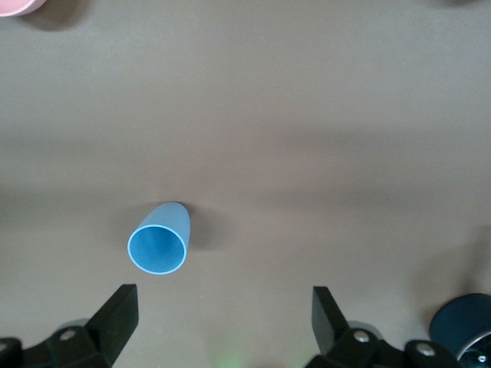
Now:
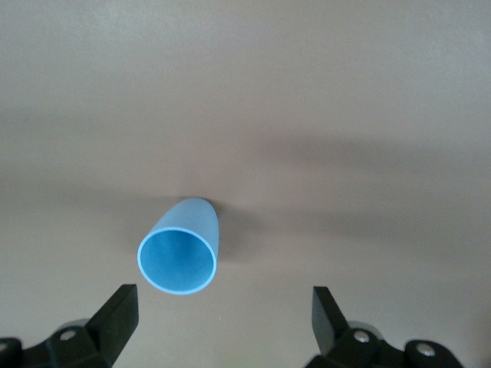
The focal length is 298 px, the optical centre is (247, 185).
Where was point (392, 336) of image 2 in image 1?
[341, 303]
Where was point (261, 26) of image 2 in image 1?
[208, 70]
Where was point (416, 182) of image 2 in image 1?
[341, 177]
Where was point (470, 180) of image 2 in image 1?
[382, 174]
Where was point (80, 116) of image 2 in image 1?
[77, 144]
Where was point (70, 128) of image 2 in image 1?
[70, 154]
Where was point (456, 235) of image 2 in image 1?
[378, 217]
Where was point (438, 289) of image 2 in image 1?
[371, 261]
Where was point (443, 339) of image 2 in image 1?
[381, 301]
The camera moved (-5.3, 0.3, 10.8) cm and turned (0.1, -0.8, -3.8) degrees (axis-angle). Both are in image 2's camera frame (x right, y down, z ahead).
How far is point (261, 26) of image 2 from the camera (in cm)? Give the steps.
In image 1: (208, 70)
Lens distortion: small
Without the rotation = (208, 70) rotated by (-0.1, 0.8, 3.8) degrees = (220, 69)
Disparity in y = 69 - 26 = 43 px
Pixels from centre = 69 - 185 = -116 px
Depth = (focal length × move down - pixels from centre × move ahead) / disparity = (298 × 0.3 - (-116) × 10.8) / 43 = (89.4 - (-1252.8)) / 43 = 1342.2 / 43 = 31.2 cm
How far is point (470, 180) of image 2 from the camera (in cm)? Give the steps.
In image 1: (382, 174)
Lens distortion: small
Without the rotation = (382, 174) rotated by (-0.1, 0.8, 3.8) degrees = (387, 184)
Disparity in x = 387 - 470 = -83 px
Pixels from centre = 387 - 247 = 140 px
Depth = (focal length × move right - pixels from centre × move ahead) / disparity = (298 × (-5.3) - 140 × 10.8) / (-83) = (-1579.4 - 1512) / (-83) = -3091.4 / (-83) = 37.2 cm
